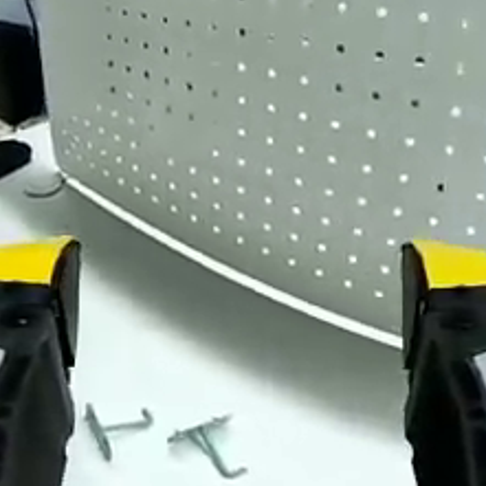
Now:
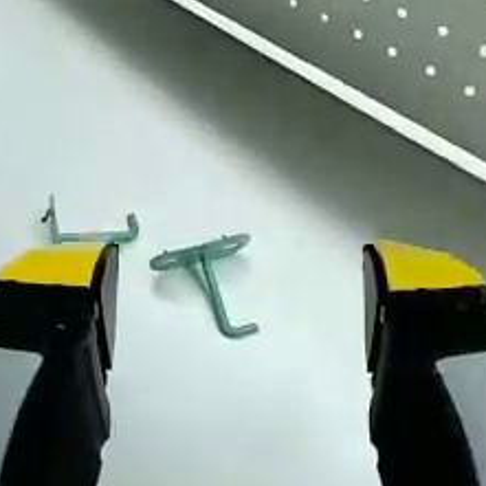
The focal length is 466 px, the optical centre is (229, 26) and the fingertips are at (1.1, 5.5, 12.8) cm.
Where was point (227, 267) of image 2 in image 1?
[220, 434]
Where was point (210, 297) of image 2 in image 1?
[209, 454]
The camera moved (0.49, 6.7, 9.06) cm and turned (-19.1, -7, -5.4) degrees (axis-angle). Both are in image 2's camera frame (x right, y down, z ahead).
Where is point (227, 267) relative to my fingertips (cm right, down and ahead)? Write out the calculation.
In image 1: (220, 434)
Lens distortion: too large to triangulate
Depth by eye ≈ 19.0 cm
Right of the camera ≈ -0.1 cm
Down from the camera ≈ 10.9 cm
Offset = (right, down, depth) − fingertips = (-0.1, 10.9, 19.0) − (1.1, 5.5, 12.8) = (-1.2, 5.4, 6.2) cm
Between the fingers? no
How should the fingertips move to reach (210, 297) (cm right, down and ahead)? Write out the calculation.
In image 1: (209, 454)
Lens distortion: too large to triangulate
Depth by eye ≈ 17.6 cm
Right of the camera ≈ -0.8 cm
Down from the camera ≈ 11.7 cm
Offset = (right, down, depth) − fingertips = (-0.8, 11.7, 17.6) − (1.1, 5.5, 12.8) = (-1.9, 6.2, 4.8) cm
Between the fingers? no
